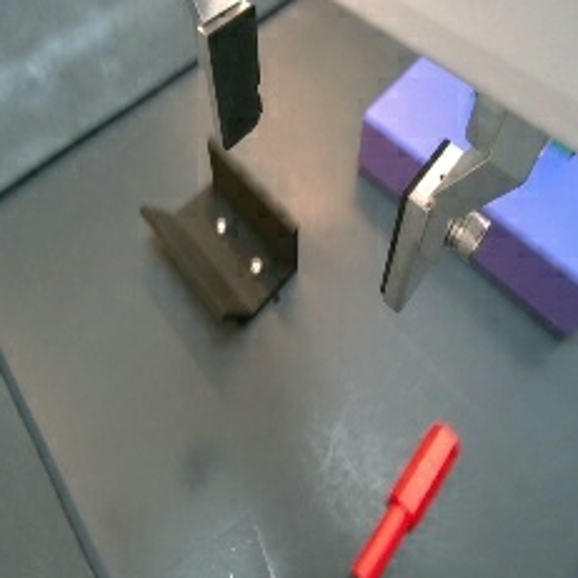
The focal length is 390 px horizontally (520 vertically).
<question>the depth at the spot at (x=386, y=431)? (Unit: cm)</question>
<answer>30.5 cm</answer>
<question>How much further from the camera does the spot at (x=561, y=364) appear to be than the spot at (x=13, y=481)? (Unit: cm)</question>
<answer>5.7 cm</answer>
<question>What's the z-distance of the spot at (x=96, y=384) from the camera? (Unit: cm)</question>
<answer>32.2 cm</answer>
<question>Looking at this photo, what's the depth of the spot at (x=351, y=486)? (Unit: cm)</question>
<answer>28.8 cm</answer>
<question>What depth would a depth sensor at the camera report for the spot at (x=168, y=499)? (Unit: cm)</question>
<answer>28.5 cm</answer>
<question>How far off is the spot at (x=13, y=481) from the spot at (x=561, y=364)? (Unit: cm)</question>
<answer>42.7 cm</answer>
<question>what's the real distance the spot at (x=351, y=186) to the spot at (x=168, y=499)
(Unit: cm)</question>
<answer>27.9 cm</answer>
